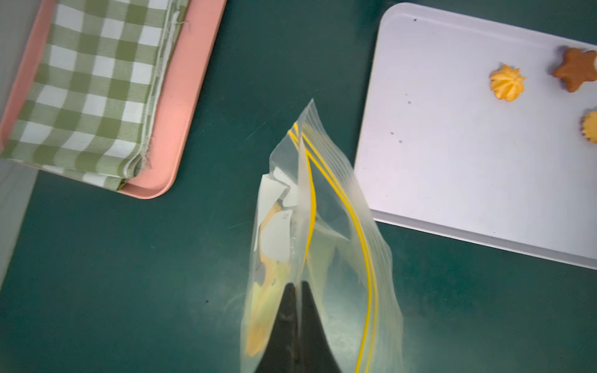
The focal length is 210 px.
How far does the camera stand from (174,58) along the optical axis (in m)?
0.273

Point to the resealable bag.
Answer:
(333,199)

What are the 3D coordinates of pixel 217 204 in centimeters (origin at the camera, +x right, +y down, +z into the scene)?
(-9.9, 3.0, 26.5)

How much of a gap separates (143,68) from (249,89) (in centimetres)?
13.4

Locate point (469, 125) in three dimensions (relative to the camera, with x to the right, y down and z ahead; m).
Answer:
(0.229, -0.066, 0.274)

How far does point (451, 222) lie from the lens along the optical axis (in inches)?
10.46

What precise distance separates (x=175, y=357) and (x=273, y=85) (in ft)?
1.115

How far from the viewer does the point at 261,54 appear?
27.8 centimetres

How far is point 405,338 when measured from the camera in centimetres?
25.9

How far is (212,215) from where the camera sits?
0.265 metres

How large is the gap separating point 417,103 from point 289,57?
177 mm

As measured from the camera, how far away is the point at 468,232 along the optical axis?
10.45 inches

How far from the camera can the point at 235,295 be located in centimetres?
25.9

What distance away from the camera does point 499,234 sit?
26.6 centimetres

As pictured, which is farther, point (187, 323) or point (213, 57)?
point (213, 57)

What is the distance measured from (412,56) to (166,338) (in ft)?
1.507
